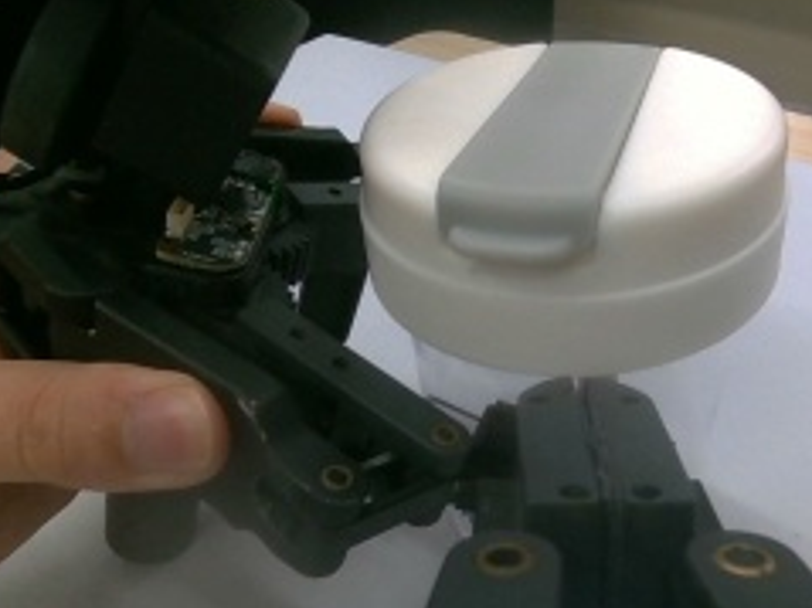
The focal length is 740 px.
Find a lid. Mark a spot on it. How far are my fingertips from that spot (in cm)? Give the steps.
Where the fingertips would meet: at (570, 436), depth ≈ 11.2 cm
Lid: at (575, 205), depth ≈ 10.8 cm
Forward = object depth − fingertip depth = 10.8 − 11.2 = -0.4 cm
Right of the fingertips ≈ 0.1 cm
Down from the fingertips ≈ -3.4 cm
Total distance = √(forward² + right² + down²) = √((-0.4)² + 0.1² + (-3.4)²) = 3.4 cm
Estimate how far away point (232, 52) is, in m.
0.111
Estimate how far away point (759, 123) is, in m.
0.127
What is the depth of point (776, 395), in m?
0.240
